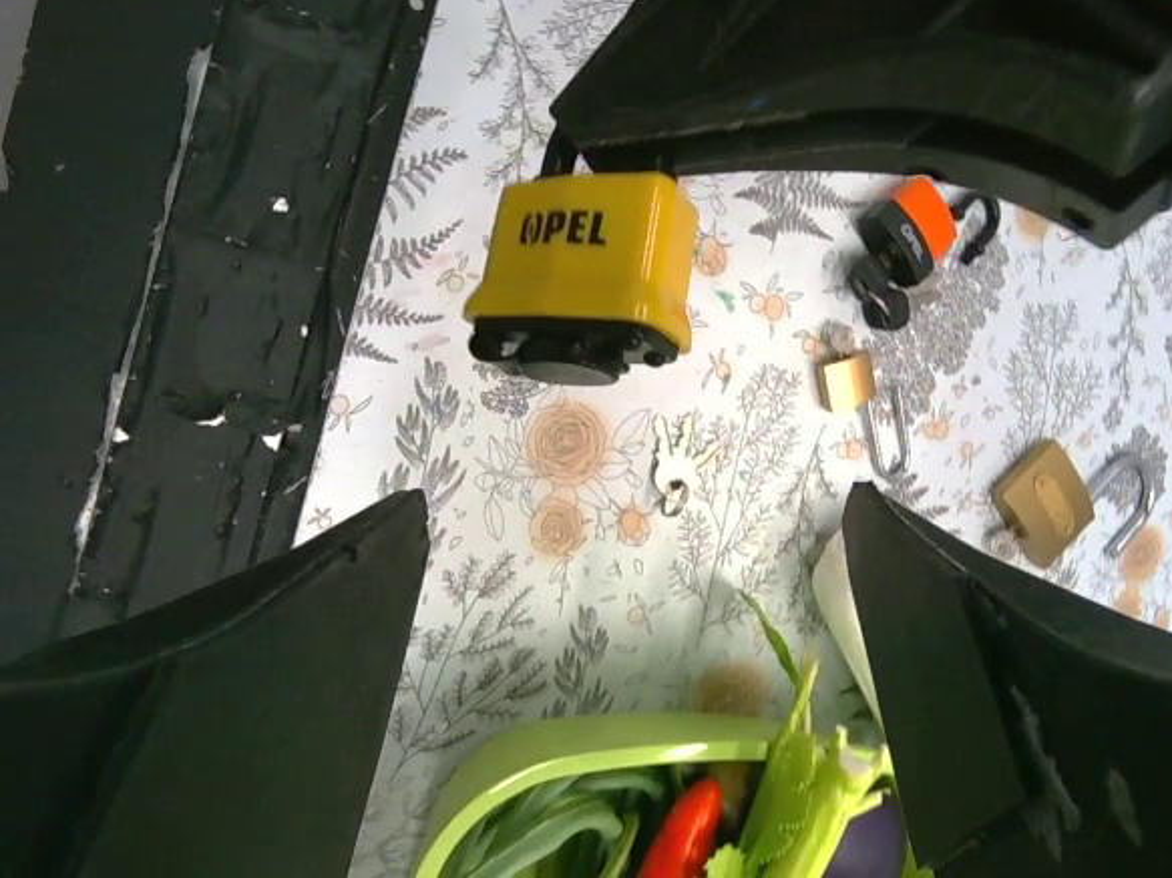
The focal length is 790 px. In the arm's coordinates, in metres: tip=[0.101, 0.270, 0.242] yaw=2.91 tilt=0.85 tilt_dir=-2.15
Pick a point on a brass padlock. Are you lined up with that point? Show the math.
Brass padlock: at (1042, 497)
Going straight down, the gripper lands at: (463, 405)
Error right in the picture ≈ 0.336 m
Error up in the picture ≈ -0.066 m
Picture right, in the arm's axes = (cos(yaw), sin(yaw)) = (cos(2.91), sin(2.91)) = (-0.973, 0.230)
Picture up, in the arm's axes = (-sin(yaw), cos(yaw)) = (-0.230, -0.973)
Move = error right × picture right + error up × picture up = 0.336 × (-0.973, 0.230) + (-0.066) × (-0.230, -0.973) = (-0.312, 0.141) m
Target = tip + move = (0.101, 0.270) + (-0.312, 0.141) = (-0.211, 0.411) m
Length of the move = √((-0.312)² + 0.141²) = 0.342 m
Lined up (within 0.02 m)? 0.342 ≥ 0.02, so no
